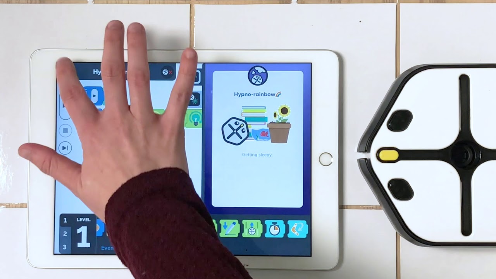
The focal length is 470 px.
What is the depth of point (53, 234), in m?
0.367
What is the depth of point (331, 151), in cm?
36.9
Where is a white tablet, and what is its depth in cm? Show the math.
Location: (226, 156)
Endpoints: (30, 166), (337, 151)
Span in the image = √((337 - 30)² + (166 - 151)²) = 307 px
Actual span ≈ 23.8 cm
Depth = focal length · actual span / span in the image = 470 · 23.8 / 307 = 36.4 cm
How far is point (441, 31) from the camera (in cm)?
37.9
